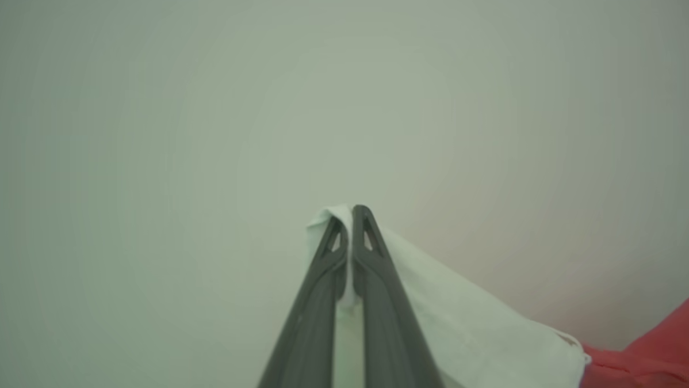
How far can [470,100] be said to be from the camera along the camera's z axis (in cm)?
32.9

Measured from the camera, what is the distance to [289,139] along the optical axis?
302 mm

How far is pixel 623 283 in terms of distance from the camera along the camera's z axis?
1.380ft

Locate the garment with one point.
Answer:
(471, 328)

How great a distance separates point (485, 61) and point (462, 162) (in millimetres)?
117

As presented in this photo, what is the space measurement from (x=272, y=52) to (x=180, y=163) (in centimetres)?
14.9

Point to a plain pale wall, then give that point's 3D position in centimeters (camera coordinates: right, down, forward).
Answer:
(207, 103), at (-14.1, -9.3, 29.0)

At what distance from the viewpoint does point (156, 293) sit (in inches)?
9.74

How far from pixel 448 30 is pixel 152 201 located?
1.203 feet

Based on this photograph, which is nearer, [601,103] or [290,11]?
[290,11]

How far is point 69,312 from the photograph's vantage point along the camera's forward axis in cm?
21.5

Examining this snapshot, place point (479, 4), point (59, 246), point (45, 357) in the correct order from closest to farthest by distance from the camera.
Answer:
point (45, 357) → point (59, 246) → point (479, 4)

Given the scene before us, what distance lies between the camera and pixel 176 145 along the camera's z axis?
0.285 metres

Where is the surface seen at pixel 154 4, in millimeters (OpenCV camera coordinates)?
(-185, -186, 271)

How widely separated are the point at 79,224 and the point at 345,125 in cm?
28.0

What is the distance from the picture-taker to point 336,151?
309mm

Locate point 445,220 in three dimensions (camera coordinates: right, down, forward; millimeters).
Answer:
(127, 33, 348)

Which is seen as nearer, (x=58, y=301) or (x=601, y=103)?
(x=58, y=301)

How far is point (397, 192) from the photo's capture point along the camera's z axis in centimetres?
32.9
